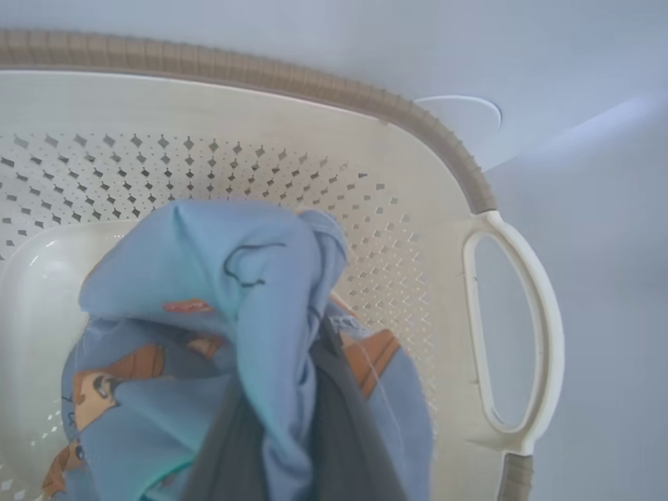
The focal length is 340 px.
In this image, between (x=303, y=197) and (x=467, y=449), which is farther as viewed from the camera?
(x=303, y=197)

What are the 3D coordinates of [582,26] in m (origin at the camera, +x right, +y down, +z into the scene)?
(0.111, -0.100, 0.160)

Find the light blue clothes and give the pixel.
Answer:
[219, 291]

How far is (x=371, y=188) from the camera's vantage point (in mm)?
220

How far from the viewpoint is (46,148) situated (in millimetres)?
162

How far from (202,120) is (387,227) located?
5.08 inches

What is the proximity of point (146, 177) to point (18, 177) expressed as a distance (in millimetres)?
67

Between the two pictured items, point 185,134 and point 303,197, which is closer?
point 185,134

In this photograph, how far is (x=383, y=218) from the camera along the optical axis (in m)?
0.23

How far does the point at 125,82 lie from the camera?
142 millimetres

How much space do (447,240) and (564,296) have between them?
281 millimetres

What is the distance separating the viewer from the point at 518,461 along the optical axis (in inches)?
5.97

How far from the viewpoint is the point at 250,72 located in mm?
153

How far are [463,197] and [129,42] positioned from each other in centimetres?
16.8

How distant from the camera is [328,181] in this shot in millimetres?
227

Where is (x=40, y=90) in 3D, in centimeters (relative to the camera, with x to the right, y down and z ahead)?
(-12.6, -6.9, 13.4)

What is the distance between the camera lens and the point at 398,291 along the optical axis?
0.23 m
